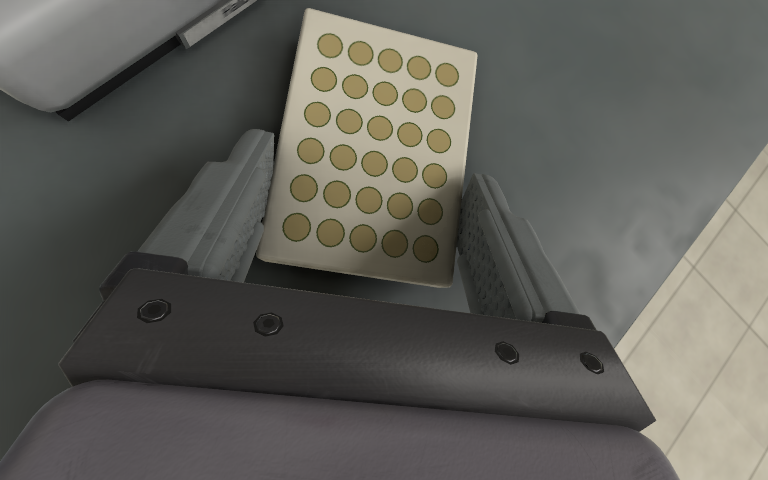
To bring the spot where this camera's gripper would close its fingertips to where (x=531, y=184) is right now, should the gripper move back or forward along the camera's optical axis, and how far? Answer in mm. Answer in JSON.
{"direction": "forward", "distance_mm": 37}

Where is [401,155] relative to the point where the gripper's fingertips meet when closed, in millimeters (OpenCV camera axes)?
(13, -12, 1)

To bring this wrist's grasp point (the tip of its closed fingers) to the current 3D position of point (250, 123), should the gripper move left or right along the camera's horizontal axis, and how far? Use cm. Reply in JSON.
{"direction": "left", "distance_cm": 5.6}

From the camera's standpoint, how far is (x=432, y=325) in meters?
0.068

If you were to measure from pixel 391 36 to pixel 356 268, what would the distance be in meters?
0.104

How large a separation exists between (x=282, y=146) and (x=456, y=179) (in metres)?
0.074

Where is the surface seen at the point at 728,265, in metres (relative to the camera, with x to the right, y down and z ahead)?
(1.251, 0.093, 1.308)

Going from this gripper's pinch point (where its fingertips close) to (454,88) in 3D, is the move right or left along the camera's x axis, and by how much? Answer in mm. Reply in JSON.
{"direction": "right", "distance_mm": 37}

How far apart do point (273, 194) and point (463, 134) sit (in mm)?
86

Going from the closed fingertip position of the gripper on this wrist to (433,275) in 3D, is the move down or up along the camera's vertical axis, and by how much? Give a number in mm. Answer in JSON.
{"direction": "down", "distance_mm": 39}

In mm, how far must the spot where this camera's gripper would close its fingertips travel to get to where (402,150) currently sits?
19

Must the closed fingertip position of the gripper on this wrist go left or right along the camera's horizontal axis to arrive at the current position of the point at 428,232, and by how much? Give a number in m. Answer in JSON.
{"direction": "right", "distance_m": 0.024}

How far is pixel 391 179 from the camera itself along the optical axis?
150 millimetres

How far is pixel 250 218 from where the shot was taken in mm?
120

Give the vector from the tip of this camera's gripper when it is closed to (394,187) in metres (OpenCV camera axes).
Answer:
(0.010, 0.002, -0.001)

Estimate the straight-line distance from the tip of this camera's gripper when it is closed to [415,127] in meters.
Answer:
0.031

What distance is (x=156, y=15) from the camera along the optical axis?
14.0 centimetres

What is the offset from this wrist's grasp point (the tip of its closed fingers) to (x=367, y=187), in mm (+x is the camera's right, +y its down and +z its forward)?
(-1, 2, -3)

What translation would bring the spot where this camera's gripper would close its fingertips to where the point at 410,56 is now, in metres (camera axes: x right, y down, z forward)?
(0.017, -0.057, 0.008)

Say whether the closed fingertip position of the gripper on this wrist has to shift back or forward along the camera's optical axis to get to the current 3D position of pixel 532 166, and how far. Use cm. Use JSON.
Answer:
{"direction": "forward", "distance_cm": 3.9}
